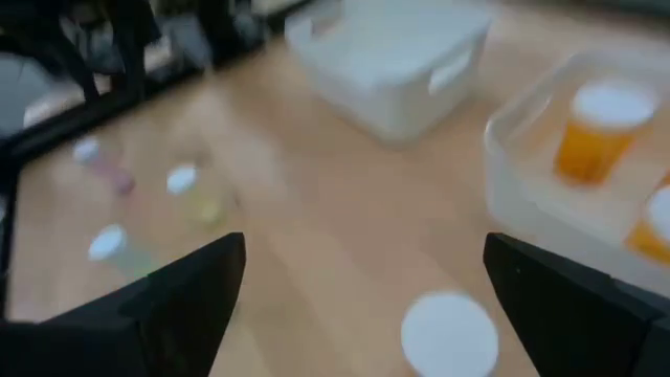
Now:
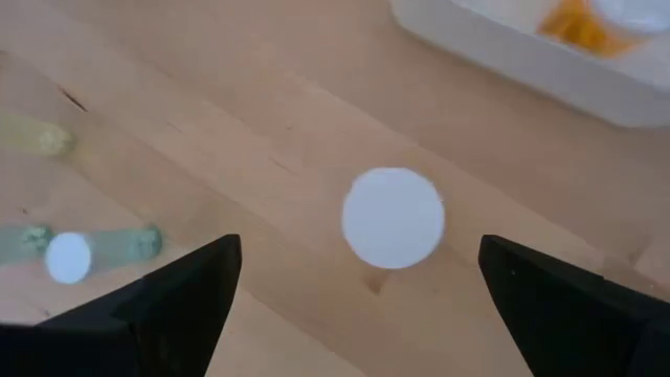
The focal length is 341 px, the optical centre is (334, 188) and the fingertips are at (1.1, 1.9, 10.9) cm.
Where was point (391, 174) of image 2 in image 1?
[449, 300]
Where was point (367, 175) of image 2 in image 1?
[428, 299]
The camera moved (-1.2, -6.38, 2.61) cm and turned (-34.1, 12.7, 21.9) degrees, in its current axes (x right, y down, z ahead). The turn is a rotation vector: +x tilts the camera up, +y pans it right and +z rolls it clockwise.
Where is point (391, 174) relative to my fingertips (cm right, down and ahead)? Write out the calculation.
In image 1: (449, 300)
Lens distortion: small
With the camera's turn undone = (449, 300) rotated by (34.1, -12.7, -21.9) degrees = (363, 59)
Parallax in y = 59 − 174 = -115 px
Pixels from centre = 59 − 188 = -129 px
Depth = (focal length × move down − pixels from centre × move ahead) ÷ parallax = (341 × (-6.38) − (-129) × 2.61) ÷ (-115) = (-2175.58 − (-336.69)) ÷ (-115) = -1838.89 ÷ (-115) = 16.0 cm
Right of the camera = (x − centre x) × depth ÷ focal length = (391 − 334) × 16.0 ÷ 341 = 2.7 cm
Down from the camera = (y − centre y) × depth ÷ focal length = (174 − 188) × 16.0 ÷ 341 = -0.7 cm
From the fingertips = (right, down, depth) − fingertips = (2.7, -0.7, 16.0) − (1.1, 1.9, 10.9) = (1.6, -2.6, 5.1) cm
Would the fingertips close on that exact spot? no
